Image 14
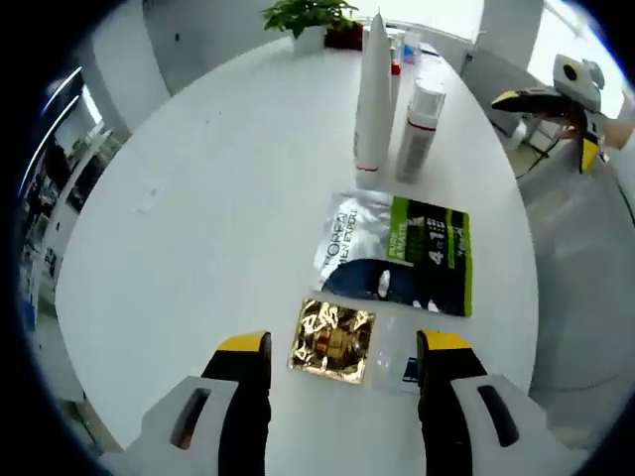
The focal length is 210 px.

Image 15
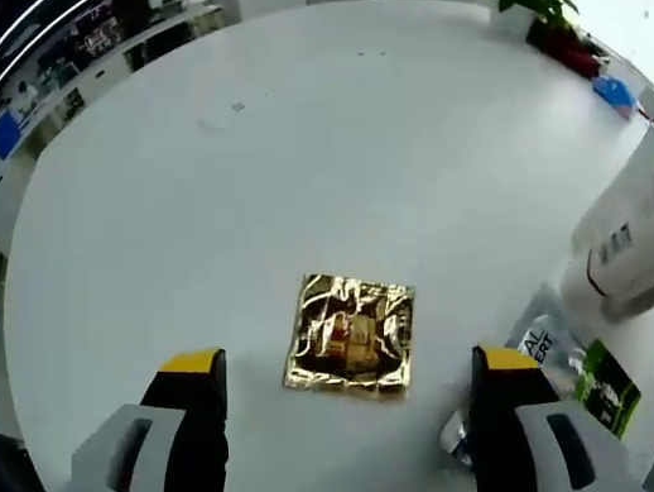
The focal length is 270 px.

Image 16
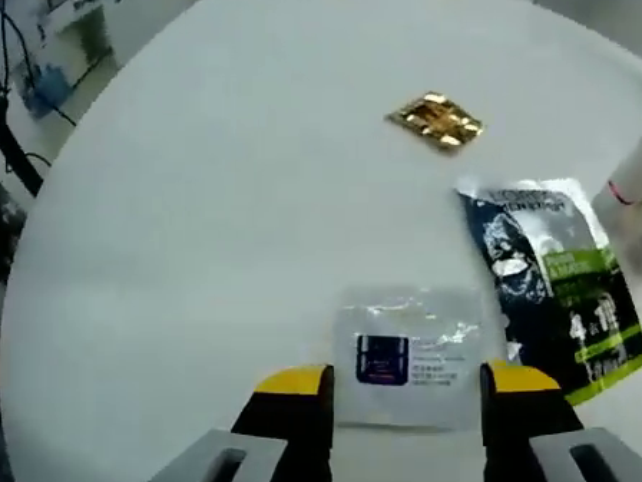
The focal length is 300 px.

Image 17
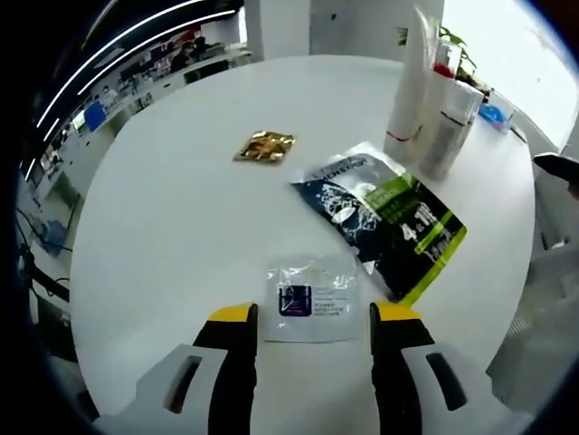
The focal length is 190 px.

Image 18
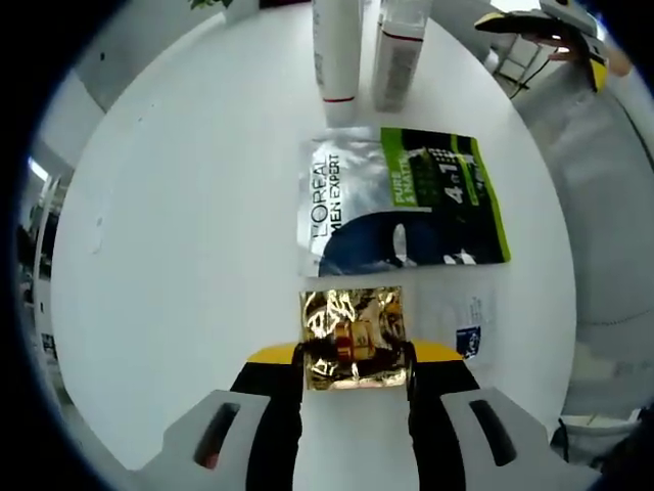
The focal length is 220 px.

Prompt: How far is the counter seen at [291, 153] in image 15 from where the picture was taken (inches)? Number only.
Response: 8.1

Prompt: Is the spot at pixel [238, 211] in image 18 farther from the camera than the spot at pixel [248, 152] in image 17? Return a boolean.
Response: False

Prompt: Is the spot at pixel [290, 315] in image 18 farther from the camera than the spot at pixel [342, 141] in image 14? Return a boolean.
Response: False

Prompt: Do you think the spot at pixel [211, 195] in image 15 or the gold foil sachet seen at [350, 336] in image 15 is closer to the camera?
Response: gold foil sachet seen at [350, 336] in image 15

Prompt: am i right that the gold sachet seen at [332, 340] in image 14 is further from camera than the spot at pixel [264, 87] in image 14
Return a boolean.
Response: False

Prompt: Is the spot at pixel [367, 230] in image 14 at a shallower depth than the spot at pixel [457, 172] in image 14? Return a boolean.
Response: True

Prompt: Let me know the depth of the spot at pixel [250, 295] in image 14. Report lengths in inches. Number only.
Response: 7.1

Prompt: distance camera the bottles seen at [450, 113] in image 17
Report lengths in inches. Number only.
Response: 4.8

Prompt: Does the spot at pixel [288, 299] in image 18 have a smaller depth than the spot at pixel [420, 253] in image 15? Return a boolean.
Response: True

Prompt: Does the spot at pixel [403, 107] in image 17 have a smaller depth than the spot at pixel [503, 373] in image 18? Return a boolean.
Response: False

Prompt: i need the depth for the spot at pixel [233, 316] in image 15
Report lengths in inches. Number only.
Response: 5.6

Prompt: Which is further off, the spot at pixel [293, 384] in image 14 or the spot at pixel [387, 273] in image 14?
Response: spot at pixel [387, 273] in image 14

